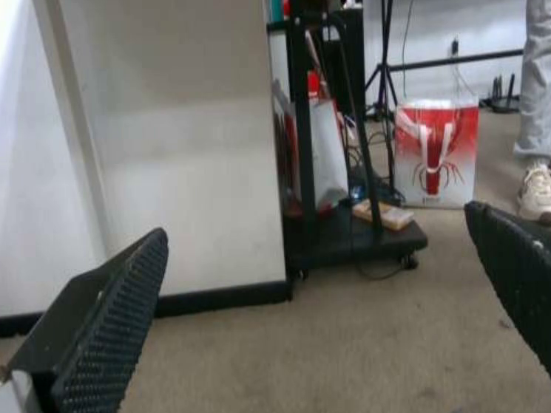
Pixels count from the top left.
Could you tell me how far apart pixel x=313, y=13 and pixel x=58, y=246 really are?
Answer: 0.816 metres
How far back from the lens is pixel x=497, y=20?
Answer: 2.738 metres
Which of pixel x=313, y=13 and pixel x=467, y=163 is at the front, depth-wise?
Answer: pixel x=313, y=13
Please determine how far apart pixel x=467, y=163 and pixel x=206, y=115 are.
Answer: 0.969 metres
How far is pixel x=206, y=115 from where the picture was taken?
Answer: 0.874 metres
Could you estimate how far pixel x=58, y=246 is from the camera?
Answer: 0.955 metres
What's the range from the camera to pixel x=330, y=408?
Answer: 0.691 metres
Need depth of pixel x=319, y=332 from the camera.
Answer: 0.871 metres
